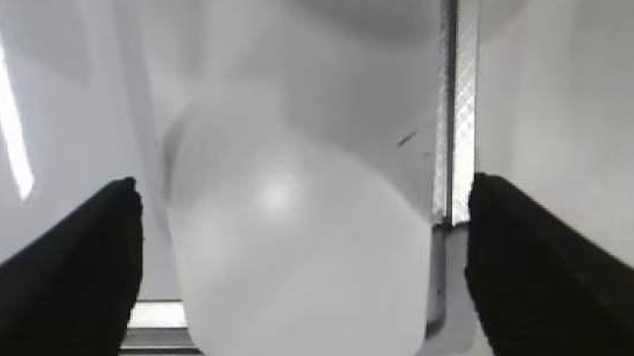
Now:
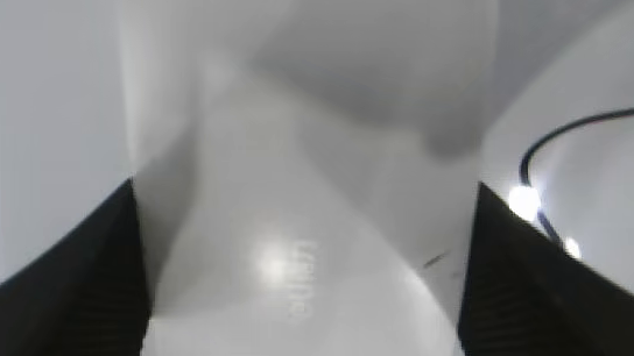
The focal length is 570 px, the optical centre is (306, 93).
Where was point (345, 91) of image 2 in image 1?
out of view
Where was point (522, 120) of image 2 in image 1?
out of view
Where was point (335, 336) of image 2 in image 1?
out of view
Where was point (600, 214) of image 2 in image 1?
out of view
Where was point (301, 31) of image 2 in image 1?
out of view
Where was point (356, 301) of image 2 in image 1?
out of view
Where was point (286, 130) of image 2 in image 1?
out of view
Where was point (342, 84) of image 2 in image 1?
out of view
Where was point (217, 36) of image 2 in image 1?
out of view
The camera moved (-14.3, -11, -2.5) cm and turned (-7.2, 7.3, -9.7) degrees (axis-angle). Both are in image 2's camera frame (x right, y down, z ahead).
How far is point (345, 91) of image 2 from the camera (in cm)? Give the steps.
Same point in image 1: out of view, so can't triangulate
Depth ≈ 9.1 cm
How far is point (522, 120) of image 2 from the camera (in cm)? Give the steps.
Same point in image 1: out of view, so can't triangulate
Depth ≈ 13.3 cm
